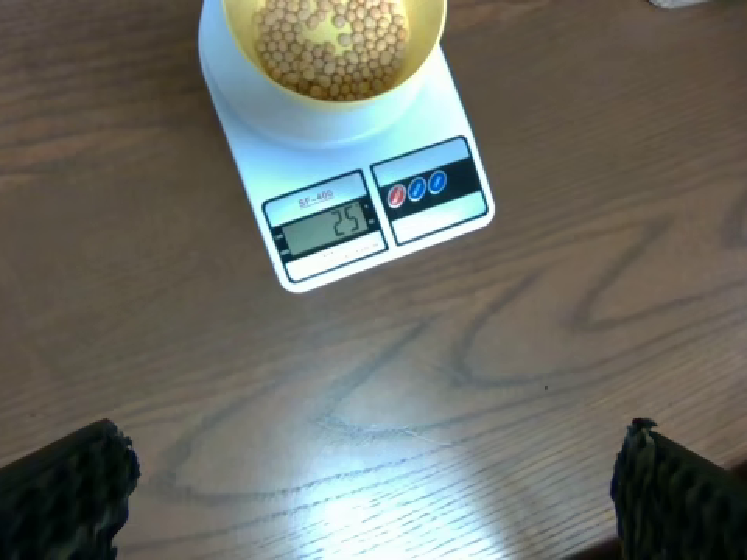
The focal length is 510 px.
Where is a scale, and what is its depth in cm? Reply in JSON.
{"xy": [366, 185], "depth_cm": 32.9}
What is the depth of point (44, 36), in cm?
32.7
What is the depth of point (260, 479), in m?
0.333
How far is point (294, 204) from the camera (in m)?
0.321
